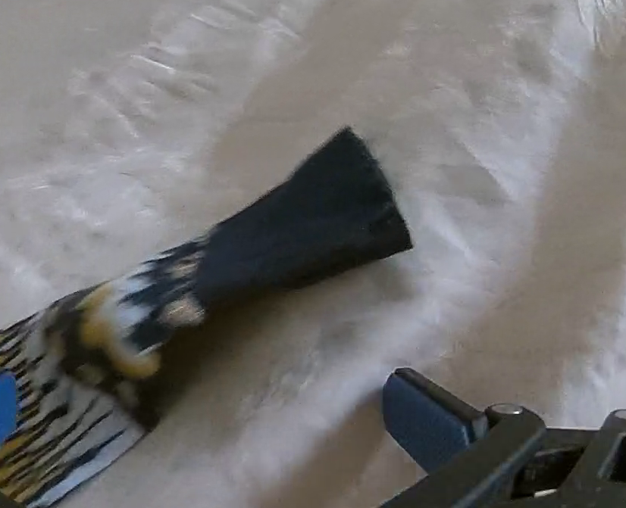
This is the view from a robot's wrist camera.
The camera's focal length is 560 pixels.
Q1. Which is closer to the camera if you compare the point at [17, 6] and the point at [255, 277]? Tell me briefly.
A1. the point at [255, 277]

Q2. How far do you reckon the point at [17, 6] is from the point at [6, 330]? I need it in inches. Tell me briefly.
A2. Somewhere around 15.4 inches.

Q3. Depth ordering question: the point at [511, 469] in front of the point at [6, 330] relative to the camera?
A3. Yes

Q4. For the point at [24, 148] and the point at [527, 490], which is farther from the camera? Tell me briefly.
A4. The point at [24, 148] sits farther back.

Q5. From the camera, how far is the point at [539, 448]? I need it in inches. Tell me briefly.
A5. Roughly 3.3 inches from the viewpoint.

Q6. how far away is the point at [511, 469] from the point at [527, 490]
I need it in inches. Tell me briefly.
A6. That's roughly 0.5 inches.

